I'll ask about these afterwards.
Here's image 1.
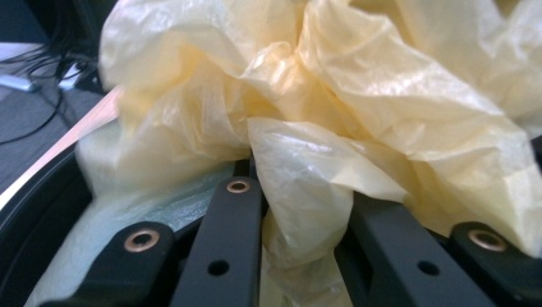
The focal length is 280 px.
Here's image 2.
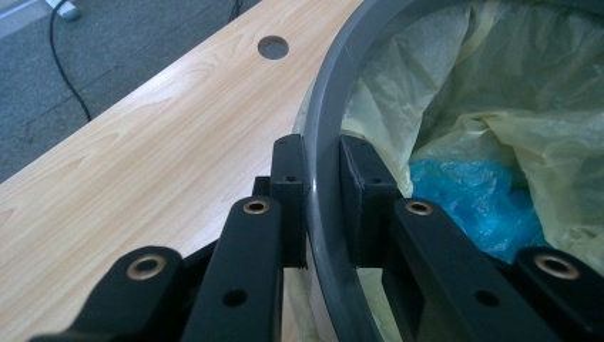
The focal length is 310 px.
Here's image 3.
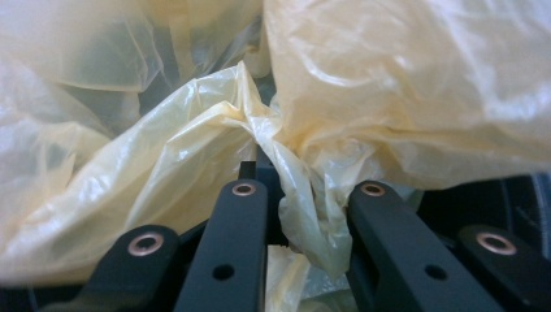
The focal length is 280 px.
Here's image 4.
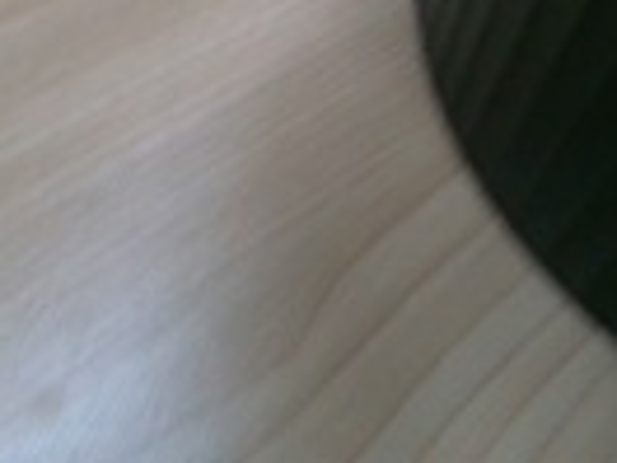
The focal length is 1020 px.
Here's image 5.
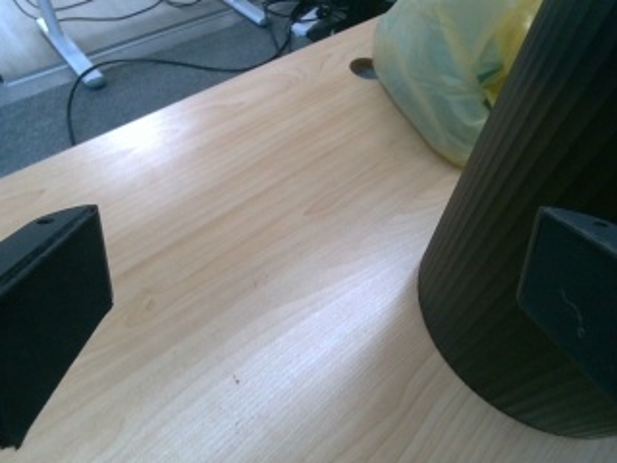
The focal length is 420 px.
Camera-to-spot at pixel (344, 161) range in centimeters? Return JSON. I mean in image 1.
{"answer_cm": 7.8}

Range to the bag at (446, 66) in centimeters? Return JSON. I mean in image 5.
{"answer_cm": 39.7}

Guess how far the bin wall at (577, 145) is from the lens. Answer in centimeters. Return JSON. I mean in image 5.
{"answer_cm": 17.0}

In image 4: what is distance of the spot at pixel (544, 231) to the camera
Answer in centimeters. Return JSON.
{"answer_cm": 19.0}

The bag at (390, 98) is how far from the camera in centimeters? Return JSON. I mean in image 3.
{"answer_cm": 9.3}

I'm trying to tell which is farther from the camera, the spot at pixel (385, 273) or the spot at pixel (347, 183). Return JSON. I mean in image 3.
{"answer": "spot at pixel (347, 183)"}

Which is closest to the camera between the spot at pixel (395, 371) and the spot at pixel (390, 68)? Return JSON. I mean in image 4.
{"answer": "spot at pixel (395, 371)"}

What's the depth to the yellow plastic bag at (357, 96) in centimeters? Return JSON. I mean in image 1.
{"answer_cm": 8.2}

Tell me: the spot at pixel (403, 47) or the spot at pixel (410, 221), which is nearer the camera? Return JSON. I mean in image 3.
{"answer": "spot at pixel (410, 221)"}

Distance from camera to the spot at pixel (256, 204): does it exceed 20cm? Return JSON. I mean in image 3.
{"answer": false}

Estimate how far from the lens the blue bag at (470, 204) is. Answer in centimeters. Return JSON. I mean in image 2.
{"answer_cm": 21.5}

